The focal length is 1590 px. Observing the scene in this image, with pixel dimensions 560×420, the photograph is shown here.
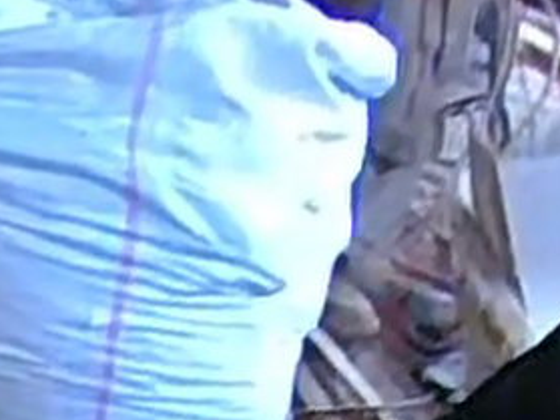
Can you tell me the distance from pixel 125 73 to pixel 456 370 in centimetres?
89.8

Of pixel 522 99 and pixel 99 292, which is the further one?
pixel 522 99

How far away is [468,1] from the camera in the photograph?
6.824 feet

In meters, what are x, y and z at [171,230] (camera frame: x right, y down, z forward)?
(-0.095, 0.018, 1.402)

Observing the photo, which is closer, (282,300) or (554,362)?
(554,362)

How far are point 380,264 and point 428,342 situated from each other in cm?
12.5

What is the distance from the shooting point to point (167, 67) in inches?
54.27

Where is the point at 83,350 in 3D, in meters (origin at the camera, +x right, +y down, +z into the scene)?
(-0.177, 0.127, 1.426)

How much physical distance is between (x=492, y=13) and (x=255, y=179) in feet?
2.70

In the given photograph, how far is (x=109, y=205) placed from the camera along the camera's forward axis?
139.2 cm

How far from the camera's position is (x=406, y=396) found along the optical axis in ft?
6.82

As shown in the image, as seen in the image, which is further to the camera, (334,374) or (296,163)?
(334,374)

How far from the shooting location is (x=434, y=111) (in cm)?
220.7

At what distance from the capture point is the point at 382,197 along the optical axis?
7.243 feet

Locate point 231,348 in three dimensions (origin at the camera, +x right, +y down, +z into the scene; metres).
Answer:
(-0.044, 0.128, 1.475)

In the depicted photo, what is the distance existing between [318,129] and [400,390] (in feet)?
2.38

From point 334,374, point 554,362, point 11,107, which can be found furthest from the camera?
point 334,374

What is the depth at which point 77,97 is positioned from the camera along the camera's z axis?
1.37 meters

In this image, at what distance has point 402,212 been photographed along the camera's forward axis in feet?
7.33

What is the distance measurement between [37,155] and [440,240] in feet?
3.27

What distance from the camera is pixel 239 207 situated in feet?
4.62

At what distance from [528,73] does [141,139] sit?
1.18 metres

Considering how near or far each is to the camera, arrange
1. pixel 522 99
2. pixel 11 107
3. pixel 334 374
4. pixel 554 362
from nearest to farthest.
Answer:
pixel 554 362
pixel 11 107
pixel 334 374
pixel 522 99
